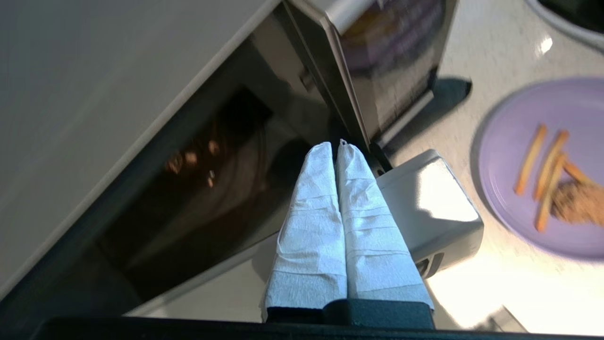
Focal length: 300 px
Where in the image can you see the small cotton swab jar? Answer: No small cotton swab jar in view, so I can't say.
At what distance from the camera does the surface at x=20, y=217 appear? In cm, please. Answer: approximately 14.8 cm
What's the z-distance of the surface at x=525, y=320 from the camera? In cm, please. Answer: approximately 33.1 cm
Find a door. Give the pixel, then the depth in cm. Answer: x=391, y=62, 21.9 cm
